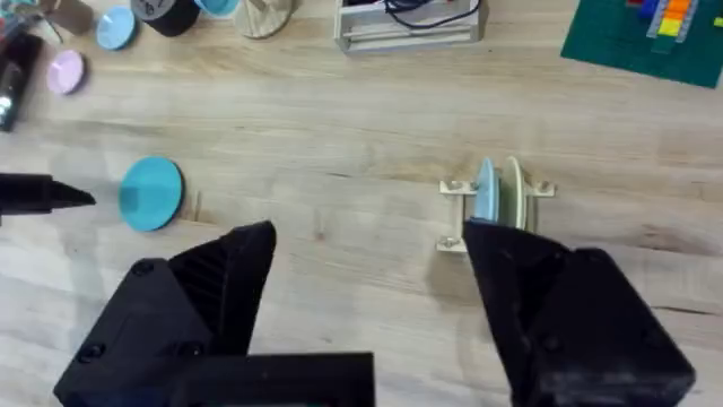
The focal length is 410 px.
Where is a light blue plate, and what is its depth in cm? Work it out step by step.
Position in the image: (151, 185)
Edges: (151, 157), (151, 230)
Size in the image = 230 - 157 = 73 px
True size ≈ 11.3 cm
Depth = focal length · true size / size in the image = 410 · 11.3 / 73 = 63.5 cm
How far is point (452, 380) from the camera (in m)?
0.47
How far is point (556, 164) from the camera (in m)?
0.48
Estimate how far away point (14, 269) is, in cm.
69.0
